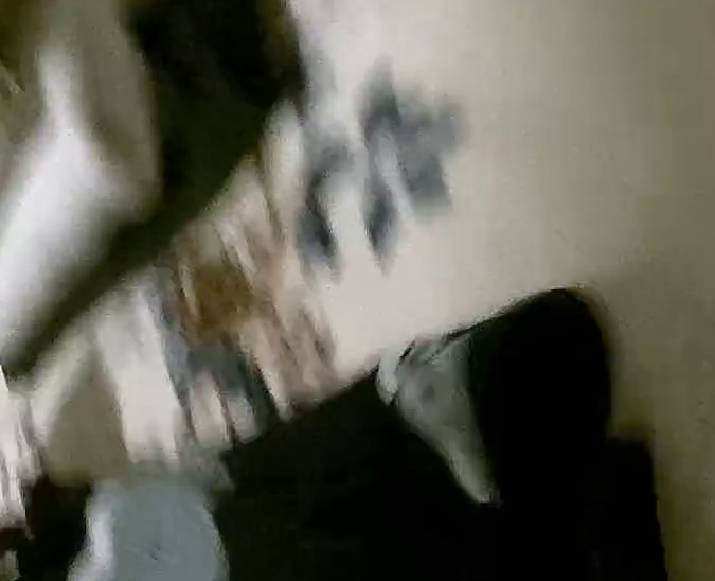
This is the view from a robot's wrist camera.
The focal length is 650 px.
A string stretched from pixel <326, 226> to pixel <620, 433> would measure 4 inches.
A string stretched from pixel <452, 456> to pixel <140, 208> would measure 8 inches.
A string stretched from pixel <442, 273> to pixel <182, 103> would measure 7 inches.
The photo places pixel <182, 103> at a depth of 11 inches.
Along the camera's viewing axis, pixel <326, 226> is 8 inches out.
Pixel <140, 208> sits 11 inches from the camera.
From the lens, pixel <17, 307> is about 13 inches away.
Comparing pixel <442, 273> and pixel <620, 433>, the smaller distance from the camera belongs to pixel <620, 433>.
